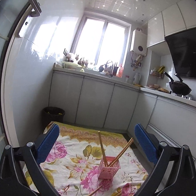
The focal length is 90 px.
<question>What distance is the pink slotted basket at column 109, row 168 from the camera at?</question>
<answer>~291 millimeters</answer>
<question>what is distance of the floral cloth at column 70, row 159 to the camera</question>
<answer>~382 millimeters</answer>
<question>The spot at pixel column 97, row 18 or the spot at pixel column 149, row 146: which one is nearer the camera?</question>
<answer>the spot at pixel column 149, row 146</answer>
